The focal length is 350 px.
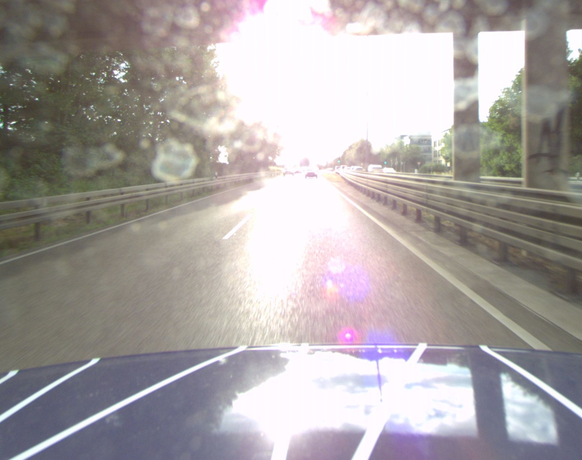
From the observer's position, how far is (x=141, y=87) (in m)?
22.3

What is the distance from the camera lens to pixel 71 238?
979 cm

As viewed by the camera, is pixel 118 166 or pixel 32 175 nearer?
pixel 32 175

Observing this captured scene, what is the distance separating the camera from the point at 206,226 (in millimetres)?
10203

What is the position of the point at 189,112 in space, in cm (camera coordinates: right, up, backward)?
(-796, 920, -2645)

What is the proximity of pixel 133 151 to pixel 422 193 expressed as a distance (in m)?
18.8

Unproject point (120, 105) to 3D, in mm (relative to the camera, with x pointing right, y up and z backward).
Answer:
(-10198, 7438, -20300)

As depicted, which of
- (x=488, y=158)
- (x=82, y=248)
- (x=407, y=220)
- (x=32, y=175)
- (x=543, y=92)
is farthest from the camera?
(x=488, y=158)

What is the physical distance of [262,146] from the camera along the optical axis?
53138 millimetres

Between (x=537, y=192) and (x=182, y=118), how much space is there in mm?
28732

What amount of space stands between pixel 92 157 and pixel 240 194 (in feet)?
25.4

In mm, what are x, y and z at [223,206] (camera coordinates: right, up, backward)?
(-2870, 1085, -15032)

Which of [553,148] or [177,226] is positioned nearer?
[553,148]

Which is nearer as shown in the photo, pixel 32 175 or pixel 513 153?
pixel 32 175

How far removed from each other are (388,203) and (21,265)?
10.7 m

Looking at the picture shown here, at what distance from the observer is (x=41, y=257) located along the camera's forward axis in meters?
7.38

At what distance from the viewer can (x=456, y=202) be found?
19.5 feet

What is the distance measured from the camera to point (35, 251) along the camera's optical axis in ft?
28.1

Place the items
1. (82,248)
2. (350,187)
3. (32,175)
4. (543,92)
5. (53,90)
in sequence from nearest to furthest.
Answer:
(543,92) → (82,248) → (32,175) → (53,90) → (350,187)

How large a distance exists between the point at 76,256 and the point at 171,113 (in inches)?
890

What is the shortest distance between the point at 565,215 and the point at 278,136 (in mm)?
59348

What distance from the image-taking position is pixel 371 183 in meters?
14.4

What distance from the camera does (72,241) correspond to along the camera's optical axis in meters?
9.14
